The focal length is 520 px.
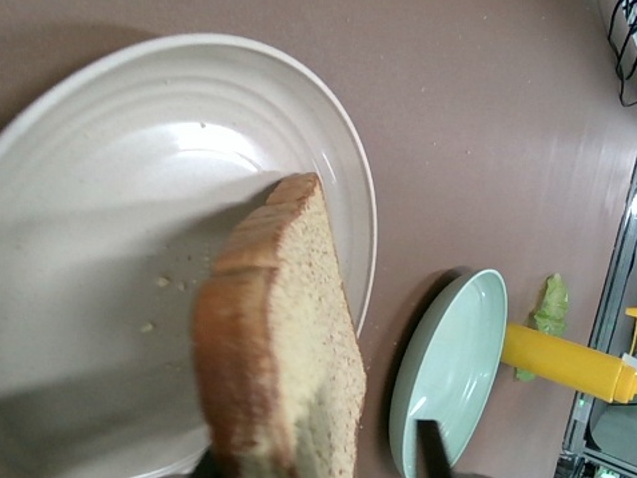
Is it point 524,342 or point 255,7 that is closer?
point 255,7

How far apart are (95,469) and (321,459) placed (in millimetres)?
101

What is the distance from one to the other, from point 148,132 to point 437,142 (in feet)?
0.760

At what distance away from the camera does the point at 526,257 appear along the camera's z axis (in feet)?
2.008

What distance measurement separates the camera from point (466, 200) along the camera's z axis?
0.427 metres

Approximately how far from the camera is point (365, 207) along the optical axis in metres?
0.264

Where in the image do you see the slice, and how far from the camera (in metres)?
(283, 379), 0.111 metres

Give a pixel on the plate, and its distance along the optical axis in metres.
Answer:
(92, 191), 0.171 metres

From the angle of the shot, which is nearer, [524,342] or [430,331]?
[430,331]

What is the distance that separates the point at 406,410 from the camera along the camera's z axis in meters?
0.369

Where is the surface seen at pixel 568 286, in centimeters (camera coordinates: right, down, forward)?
(43.4, 8.2, 86.2)

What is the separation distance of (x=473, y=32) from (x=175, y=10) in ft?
0.833

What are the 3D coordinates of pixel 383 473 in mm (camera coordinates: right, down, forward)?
(54, 194, 419)

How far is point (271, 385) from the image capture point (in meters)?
0.105

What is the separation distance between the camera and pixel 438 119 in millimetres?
356

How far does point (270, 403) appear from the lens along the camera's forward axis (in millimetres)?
105

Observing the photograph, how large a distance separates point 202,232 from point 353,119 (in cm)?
11.4

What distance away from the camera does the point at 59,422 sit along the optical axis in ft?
0.587

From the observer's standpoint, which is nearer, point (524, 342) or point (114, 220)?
point (114, 220)
